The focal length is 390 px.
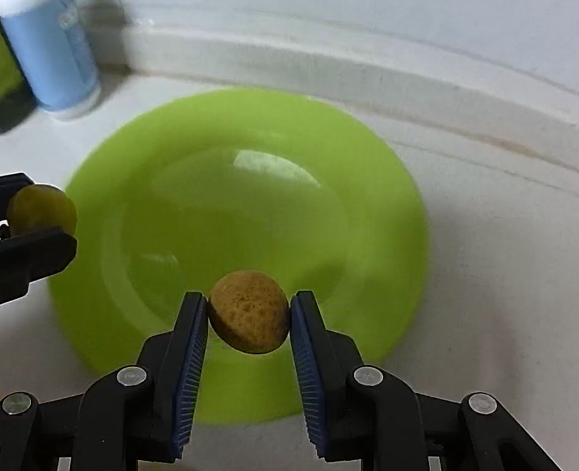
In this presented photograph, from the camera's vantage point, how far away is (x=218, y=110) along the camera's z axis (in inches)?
10.38

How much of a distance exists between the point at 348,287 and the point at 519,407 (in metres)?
0.128

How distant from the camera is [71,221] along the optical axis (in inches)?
5.17

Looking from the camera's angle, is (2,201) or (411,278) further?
(411,278)

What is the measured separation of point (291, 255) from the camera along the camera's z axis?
0.221 metres

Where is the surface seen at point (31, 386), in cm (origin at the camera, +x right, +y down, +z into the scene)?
(-14.2, 9.0, 17.3)

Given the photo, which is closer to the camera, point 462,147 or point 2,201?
point 2,201

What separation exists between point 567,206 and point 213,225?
10.69 inches

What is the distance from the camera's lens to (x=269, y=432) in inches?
6.87

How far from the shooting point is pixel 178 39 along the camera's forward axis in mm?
280

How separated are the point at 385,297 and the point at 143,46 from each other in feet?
0.921

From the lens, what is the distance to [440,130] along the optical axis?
287 mm

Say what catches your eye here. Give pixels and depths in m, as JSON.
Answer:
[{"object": "white countertop", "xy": [557, 301], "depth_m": 0.213}]

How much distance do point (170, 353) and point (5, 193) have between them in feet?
0.315

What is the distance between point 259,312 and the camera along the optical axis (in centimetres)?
11.7

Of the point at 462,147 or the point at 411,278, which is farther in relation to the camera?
the point at 462,147

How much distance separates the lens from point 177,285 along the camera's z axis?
20.8cm

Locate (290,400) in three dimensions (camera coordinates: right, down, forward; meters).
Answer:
(0.002, 0.075, 0.167)
